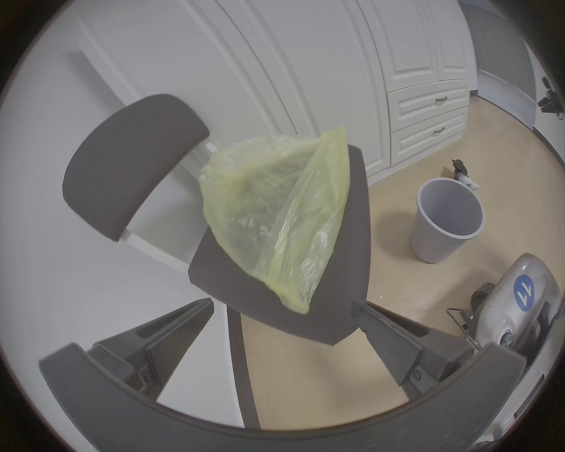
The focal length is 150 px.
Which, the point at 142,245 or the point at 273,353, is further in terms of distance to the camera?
the point at 273,353

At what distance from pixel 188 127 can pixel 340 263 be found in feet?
1.539

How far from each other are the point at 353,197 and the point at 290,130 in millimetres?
377

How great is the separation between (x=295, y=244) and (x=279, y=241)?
0.71 inches

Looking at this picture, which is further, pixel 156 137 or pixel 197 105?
pixel 197 105

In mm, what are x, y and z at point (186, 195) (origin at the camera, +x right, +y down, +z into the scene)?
(-469, -151, 668)

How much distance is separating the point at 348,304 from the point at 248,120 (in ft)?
1.733

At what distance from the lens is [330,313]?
0.496ft

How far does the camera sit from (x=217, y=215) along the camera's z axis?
0.236 m

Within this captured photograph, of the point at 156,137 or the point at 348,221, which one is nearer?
the point at 348,221

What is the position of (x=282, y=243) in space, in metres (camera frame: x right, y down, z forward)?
(0.000, 0.018, 0.167)

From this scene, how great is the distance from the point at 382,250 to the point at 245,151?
0.610m

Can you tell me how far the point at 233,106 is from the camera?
0.373 meters

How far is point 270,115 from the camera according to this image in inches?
16.45

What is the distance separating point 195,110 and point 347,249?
0.534m

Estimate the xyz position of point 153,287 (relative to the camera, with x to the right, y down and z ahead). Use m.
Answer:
(-0.406, 0.191, 0.370)

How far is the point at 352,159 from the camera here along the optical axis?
282 millimetres

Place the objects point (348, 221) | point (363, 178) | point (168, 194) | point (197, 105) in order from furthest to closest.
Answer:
1. point (168, 194)
2. point (197, 105)
3. point (363, 178)
4. point (348, 221)

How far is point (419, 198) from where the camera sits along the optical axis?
35.6cm

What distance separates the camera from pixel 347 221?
0.206m

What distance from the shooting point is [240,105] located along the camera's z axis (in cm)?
37.4

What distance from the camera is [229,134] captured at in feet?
1.419

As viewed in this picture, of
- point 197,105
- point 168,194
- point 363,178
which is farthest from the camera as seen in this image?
point 168,194
